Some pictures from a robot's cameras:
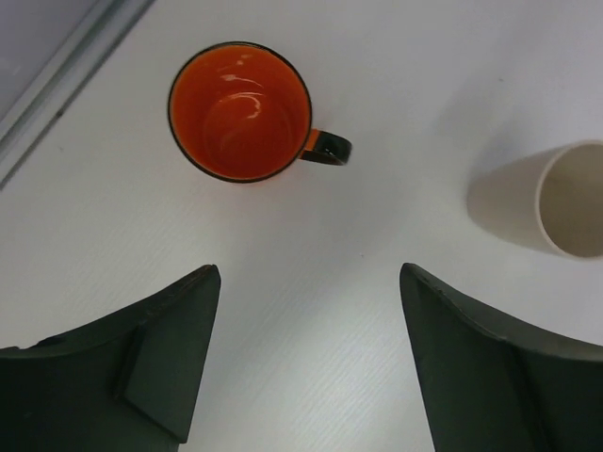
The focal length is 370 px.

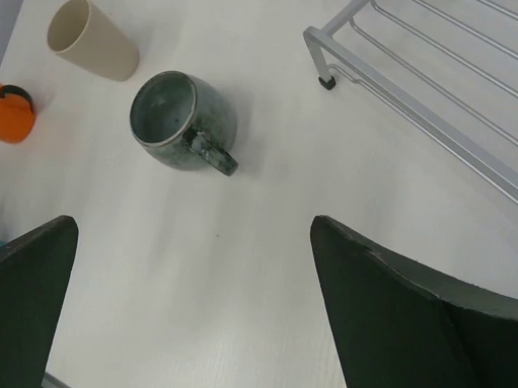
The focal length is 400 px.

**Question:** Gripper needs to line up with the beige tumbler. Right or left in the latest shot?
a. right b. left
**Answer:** b.

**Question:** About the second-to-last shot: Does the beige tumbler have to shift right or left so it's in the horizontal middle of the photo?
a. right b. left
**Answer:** b.

